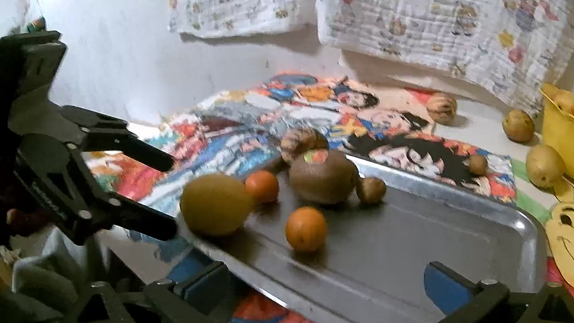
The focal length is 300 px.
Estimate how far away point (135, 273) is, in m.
0.213
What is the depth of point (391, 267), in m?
0.229
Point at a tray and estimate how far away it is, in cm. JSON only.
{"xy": [360, 287], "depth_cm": 21.3}
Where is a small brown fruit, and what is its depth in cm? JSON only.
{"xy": [371, 188], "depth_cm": 28.4}
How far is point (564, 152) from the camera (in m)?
0.319
